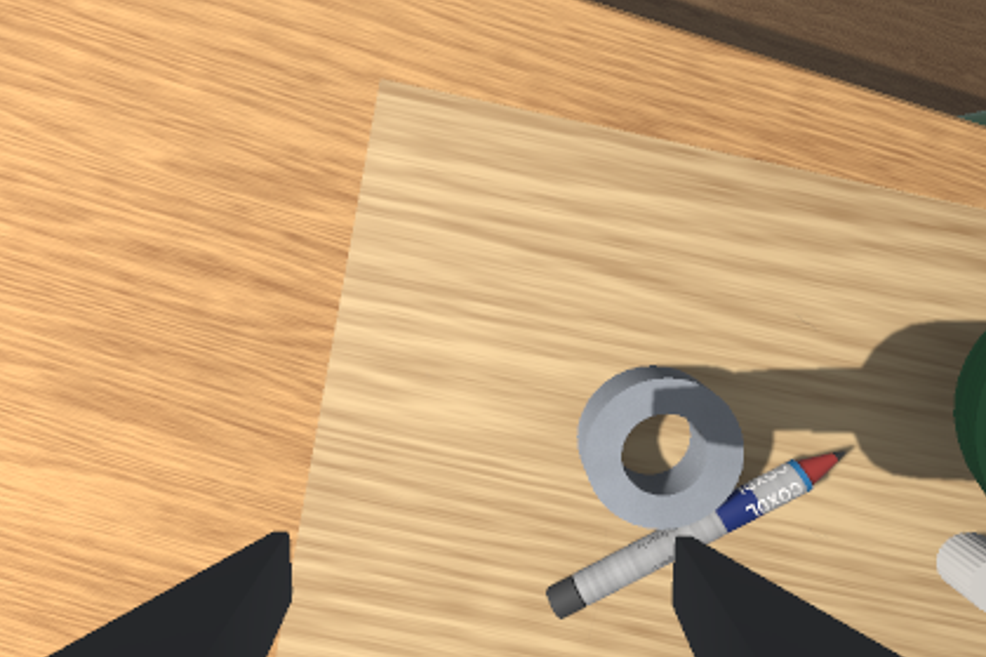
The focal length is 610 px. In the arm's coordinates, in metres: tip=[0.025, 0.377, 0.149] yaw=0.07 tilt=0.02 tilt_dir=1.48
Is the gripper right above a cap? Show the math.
Cap: pixel (984, 573)
Going straight down, the gripper lands at: (481, 394)
Offset right in the picture ~ 0.194 m
Offset up in the picture ~ -0.063 m
Picture right, in the arm's axes = (cos(yaw), sin(yaw)) = (cos(0.07), sin(0.07)) = (0.998, 0.070)
Picture up, in the arm's axes = (-sin(yaw), cos(yaw)) = (-0.070, 0.998)
Move = offset right * picture right + offset up * picture up = 0.194 * (0.998, 0.070) + (-0.063) * (-0.070, 0.998) = (0.198, -0.049) m
Target = tip + move = (0.025, 0.377) + (0.198, -0.049) = (0.223, 0.328) m
Distance to move = sqrt(0.198**2 + (-0.049)**2) = 0.204 m
Lined up (within 0.02 m)? 0.204 >= 0.02, so no
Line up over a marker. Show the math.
Marker: pixel (707, 528)
Going straight down, the gripper lands at: (481, 394)
Offset right in the picture ~ 0.089 m
Offset up in the picture ~ -0.049 m
Picture right, in the arm's axes = (cos(yaw), sin(yaw)) = (cos(0.07), sin(0.07)) = (0.998, 0.070)
Picture up, in the arm's axes = (-sin(yaw), cos(yaw)) = (-0.070, 0.998)
Move = offset right * picture right + offset up * picture up = 0.089 * (0.998, 0.070) + (-0.049) * (-0.070, 0.998) = (0.092, -0.043) m
Target = tip + move = (0.025, 0.377) + (0.092, -0.043) = (0.117, 0.334) m
Distance to move = sqrt(0.092**2 + (-0.043)**2) = 0.102 m
Lined up already (within 0.02 m)? 0.102 >= 0.02, so no
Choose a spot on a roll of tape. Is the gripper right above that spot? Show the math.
Roll of tape: pixel (688, 476)
Going straight down, the gripper lands at: (481, 394)
Offset right in the picture ~ 0.080 m
Offset up in the picture ~ -0.028 m
Picture right, in the arm's axes = (cos(yaw), sin(yaw)) = (cos(0.07), sin(0.07)) = (0.998, 0.070)
Picture up, in the arm's axes = (-sin(yaw), cos(yaw)) = (-0.070, 0.998)
Move = offset right * picture right + offset up * picture up = 0.080 * (0.998, 0.070) + (-0.028) * (-0.070, 0.998) = (0.082, -0.022) m
Target = tip + move = (0.025, 0.377) + (0.082, -0.022) = (0.107, 0.355) m
Distance to move = sqrt(0.082**2 + (-0.022)**2) = 0.085 m
Lined up (within 0.02 m)? 0.085 >= 0.02, so no
